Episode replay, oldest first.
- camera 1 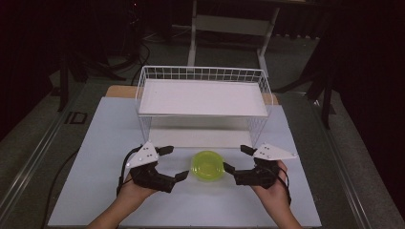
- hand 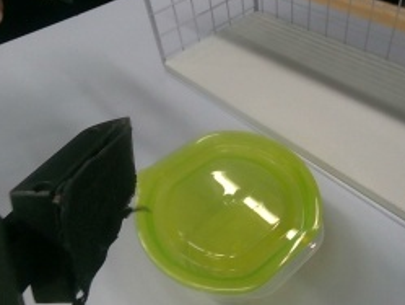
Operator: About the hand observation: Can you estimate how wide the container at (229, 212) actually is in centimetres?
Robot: 10.1 cm
